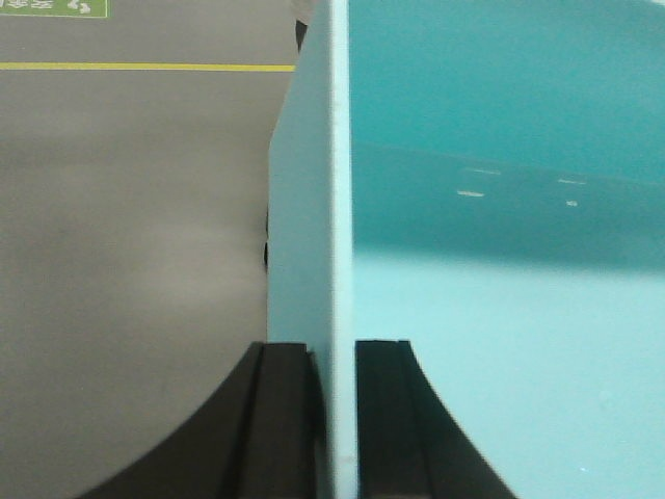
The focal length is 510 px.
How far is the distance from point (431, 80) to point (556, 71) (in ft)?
0.19

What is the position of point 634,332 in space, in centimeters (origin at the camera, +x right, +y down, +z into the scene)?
(14.9, 5.0, 24.5)

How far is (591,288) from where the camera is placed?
240 millimetres

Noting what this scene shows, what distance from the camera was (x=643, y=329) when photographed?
24.8 centimetres

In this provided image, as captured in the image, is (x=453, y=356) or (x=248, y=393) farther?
(x=453, y=356)

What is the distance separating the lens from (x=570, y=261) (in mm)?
244

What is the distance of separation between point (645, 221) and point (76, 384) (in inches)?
50.37

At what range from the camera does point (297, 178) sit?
0.16 metres

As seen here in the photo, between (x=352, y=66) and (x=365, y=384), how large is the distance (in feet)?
0.52

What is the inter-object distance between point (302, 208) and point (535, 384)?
0.493 feet

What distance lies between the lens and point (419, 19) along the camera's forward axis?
197 mm

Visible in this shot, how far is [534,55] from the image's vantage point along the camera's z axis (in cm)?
22.3

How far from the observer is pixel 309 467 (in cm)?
7.8

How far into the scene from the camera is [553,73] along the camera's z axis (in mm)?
235

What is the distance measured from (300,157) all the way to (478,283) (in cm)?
11.4

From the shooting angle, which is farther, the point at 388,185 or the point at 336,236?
the point at 388,185

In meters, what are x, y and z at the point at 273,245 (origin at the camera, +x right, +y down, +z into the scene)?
(-0.019, 0.008, 0.210)

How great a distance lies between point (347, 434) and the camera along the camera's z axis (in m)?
0.09

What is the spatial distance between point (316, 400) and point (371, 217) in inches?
5.51

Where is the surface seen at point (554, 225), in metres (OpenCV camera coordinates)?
(0.115, -0.001, 0.253)

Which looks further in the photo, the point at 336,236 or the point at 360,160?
the point at 360,160
